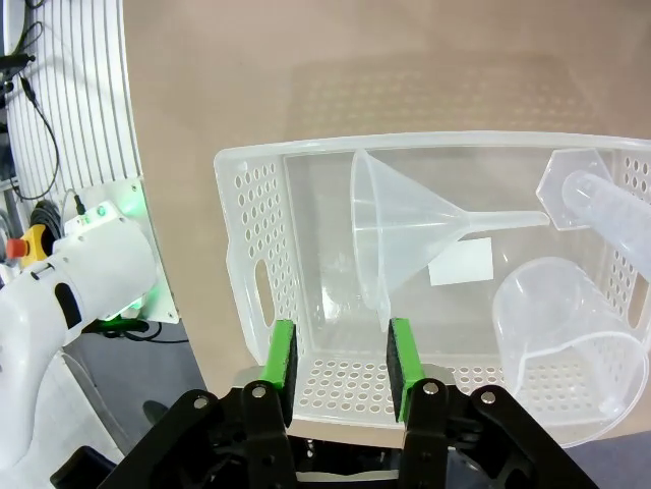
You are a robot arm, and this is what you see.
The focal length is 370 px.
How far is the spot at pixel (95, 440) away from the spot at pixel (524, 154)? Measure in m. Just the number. 2.922
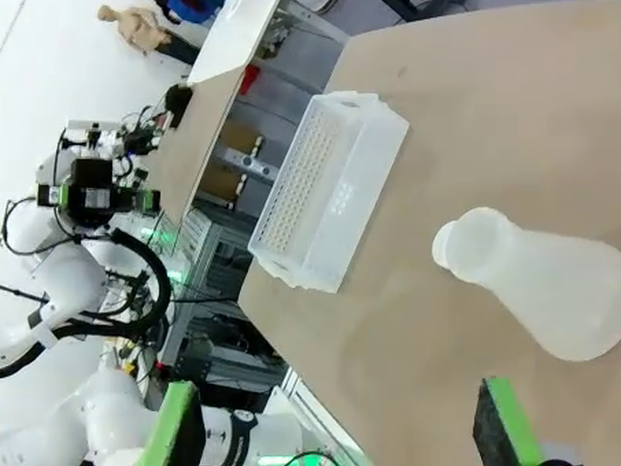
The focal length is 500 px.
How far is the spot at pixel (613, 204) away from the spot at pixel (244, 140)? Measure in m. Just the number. 3.585
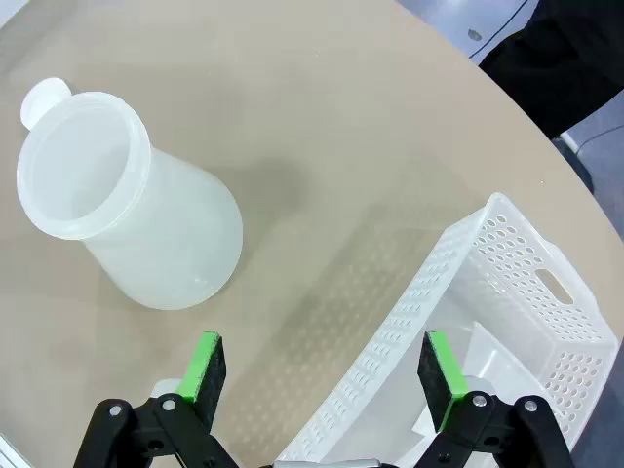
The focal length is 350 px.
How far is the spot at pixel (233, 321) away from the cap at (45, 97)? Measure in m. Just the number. 0.264
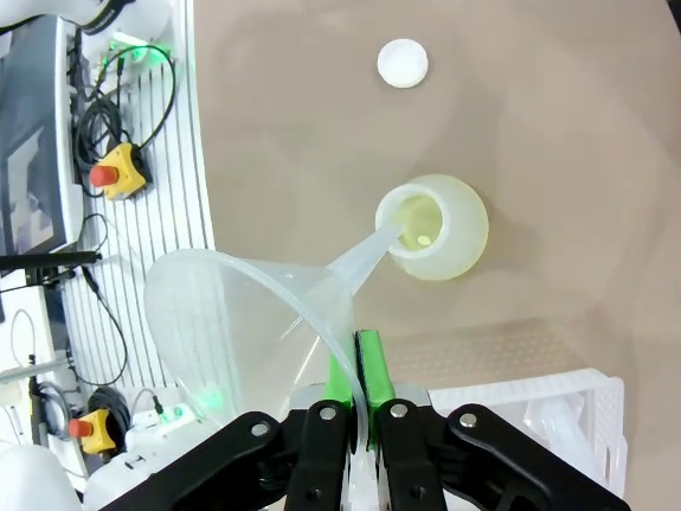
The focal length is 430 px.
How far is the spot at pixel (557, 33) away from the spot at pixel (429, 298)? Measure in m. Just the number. 0.316
